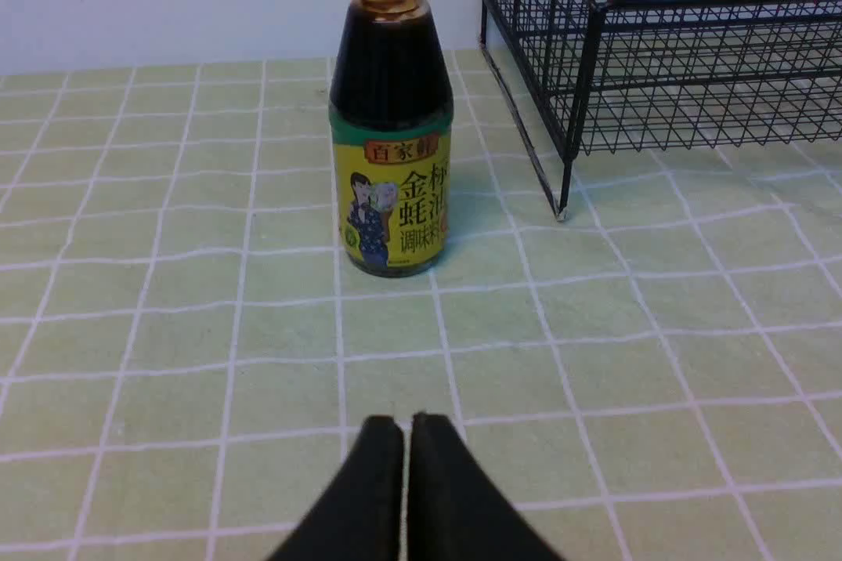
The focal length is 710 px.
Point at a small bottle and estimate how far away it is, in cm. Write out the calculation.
Pixel: (392, 96)
Endpoints: (333, 138), (449, 138)
Size in the image = 449 - 333 = 116 px
True size ~ 5.3 cm
Depth = focal length * true size / size in the image = 710 * 5.3 / 116 = 32.4 cm
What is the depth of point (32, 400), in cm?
30.8
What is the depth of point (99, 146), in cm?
46.7
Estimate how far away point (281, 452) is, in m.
0.288
